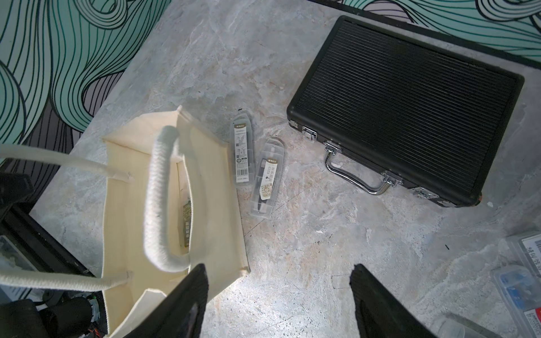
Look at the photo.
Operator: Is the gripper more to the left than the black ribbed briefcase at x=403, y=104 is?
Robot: yes
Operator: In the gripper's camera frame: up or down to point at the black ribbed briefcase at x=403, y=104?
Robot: Go up.
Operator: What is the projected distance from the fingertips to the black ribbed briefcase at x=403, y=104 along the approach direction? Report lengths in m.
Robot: Still 0.255 m.
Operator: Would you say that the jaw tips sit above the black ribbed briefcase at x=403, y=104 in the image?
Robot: No.
